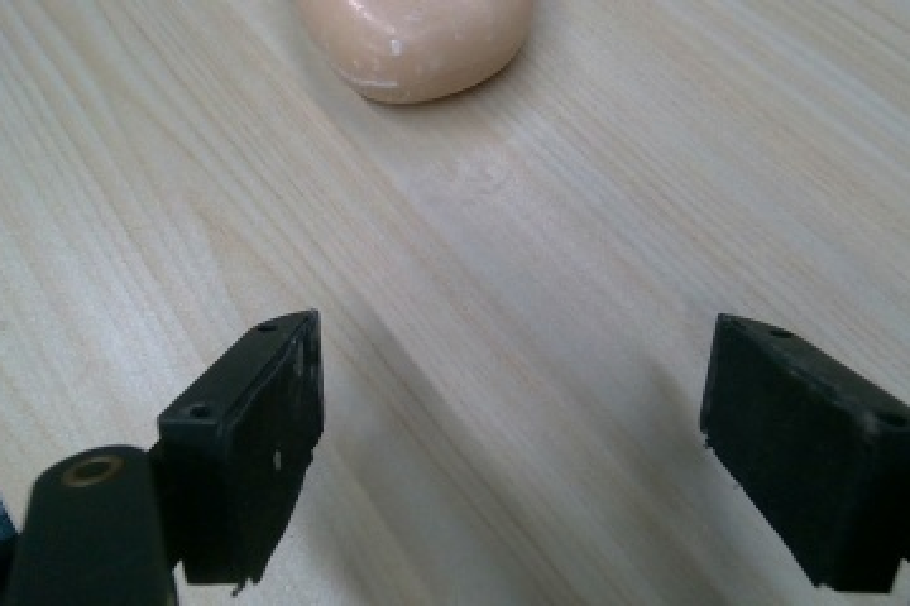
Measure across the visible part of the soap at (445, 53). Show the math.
Real span ≈ 4.5 cm
Edge pixels: (327, 53), (519, 53)
Span in the image = 519 - 327 = 192 px
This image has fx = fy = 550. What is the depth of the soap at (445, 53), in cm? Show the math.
Depth = focal length * real span / span in the image = 550 * 4.5 / 192 = 12.9 cm
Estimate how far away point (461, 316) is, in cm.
12.2
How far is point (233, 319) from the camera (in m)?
0.125
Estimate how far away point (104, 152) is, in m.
0.141
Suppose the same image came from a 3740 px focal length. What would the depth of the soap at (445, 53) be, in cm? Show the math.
Depth = focal length * real span / span in the image = 3740 * 4.5 / 192 = 87.7 cm
